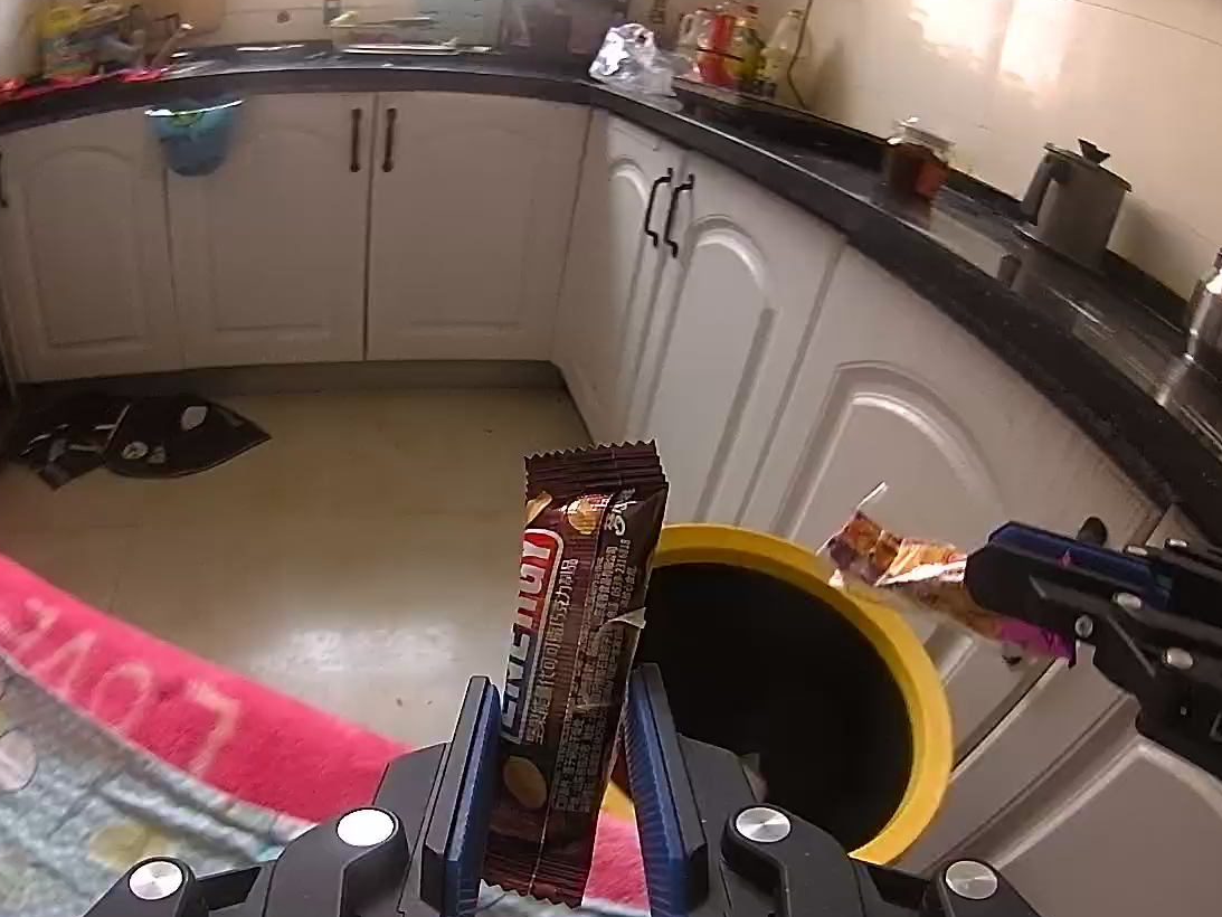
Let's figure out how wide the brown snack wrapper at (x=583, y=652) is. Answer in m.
Approximately 0.019 metres.

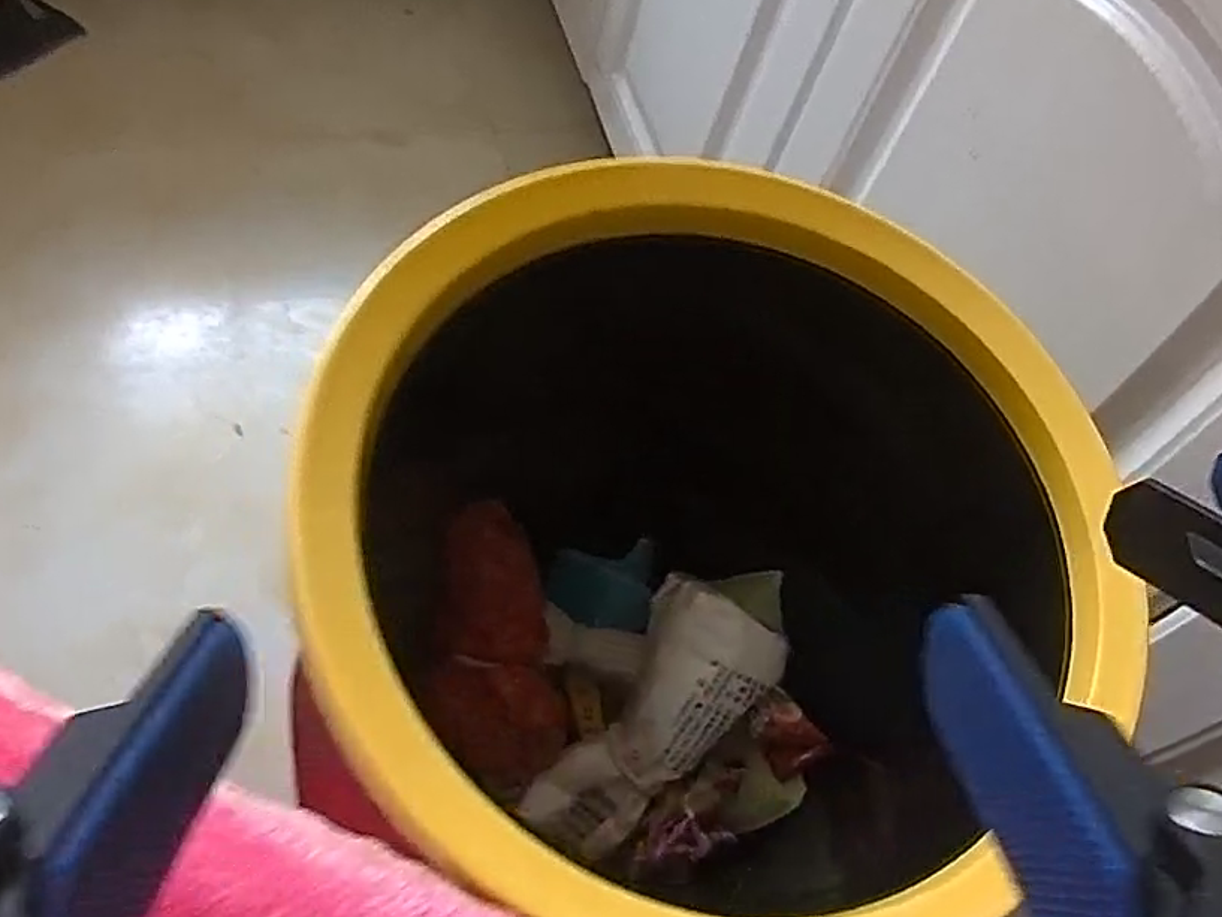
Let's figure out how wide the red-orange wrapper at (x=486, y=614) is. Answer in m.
Approximately 0.055 metres.

